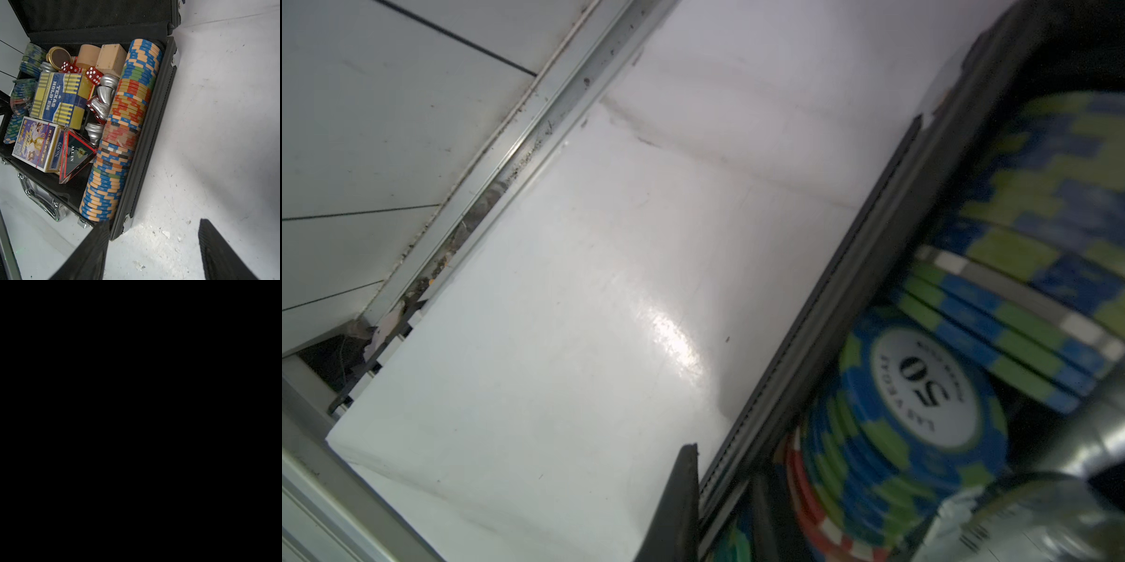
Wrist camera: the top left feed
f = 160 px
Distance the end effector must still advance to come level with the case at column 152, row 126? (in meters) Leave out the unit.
0.094
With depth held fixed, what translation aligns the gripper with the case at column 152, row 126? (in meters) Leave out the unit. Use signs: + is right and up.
(-0.004, 0.026)
